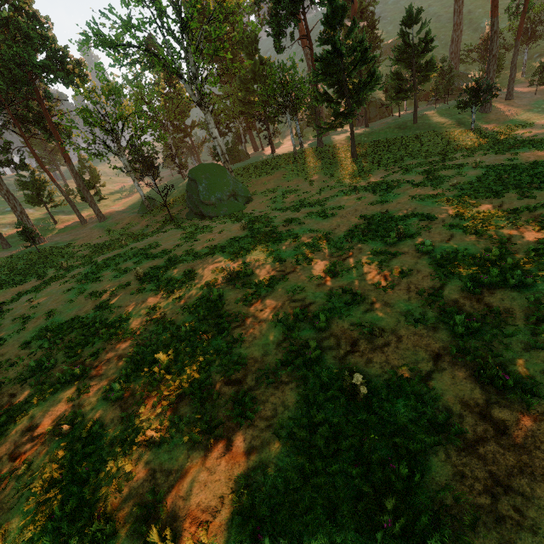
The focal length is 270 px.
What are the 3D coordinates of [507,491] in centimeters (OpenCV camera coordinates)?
(378, 352, 436)

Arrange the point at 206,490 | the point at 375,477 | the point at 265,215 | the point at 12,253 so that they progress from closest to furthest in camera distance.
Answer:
1. the point at 375,477
2. the point at 206,490
3. the point at 265,215
4. the point at 12,253

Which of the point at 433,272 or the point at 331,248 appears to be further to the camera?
the point at 331,248

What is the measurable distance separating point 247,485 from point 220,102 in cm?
5564

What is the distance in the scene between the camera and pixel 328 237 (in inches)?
655

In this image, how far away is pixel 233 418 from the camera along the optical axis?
6.96 metres

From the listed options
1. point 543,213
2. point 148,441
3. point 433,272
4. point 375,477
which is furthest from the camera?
point 543,213

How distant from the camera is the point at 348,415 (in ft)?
20.4

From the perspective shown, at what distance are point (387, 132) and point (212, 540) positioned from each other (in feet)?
134

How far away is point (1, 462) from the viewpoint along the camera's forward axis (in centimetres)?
730

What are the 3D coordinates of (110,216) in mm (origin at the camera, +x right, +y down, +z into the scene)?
(-22651, -7829, 38250)

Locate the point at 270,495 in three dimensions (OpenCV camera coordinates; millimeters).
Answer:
(-25, 4342, 5293)

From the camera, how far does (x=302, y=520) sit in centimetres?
480

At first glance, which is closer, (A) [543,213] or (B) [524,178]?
(A) [543,213]

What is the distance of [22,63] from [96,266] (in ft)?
77.7

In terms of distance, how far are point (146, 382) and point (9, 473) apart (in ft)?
11.8

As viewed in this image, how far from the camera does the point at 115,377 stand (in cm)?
927

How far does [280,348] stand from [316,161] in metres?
29.1

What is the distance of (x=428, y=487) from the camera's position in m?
4.77

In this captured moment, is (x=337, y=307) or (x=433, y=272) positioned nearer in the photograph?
(x=337, y=307)

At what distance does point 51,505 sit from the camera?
6047 mm

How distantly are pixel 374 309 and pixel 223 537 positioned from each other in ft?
23.6

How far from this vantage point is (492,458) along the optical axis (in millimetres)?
4816
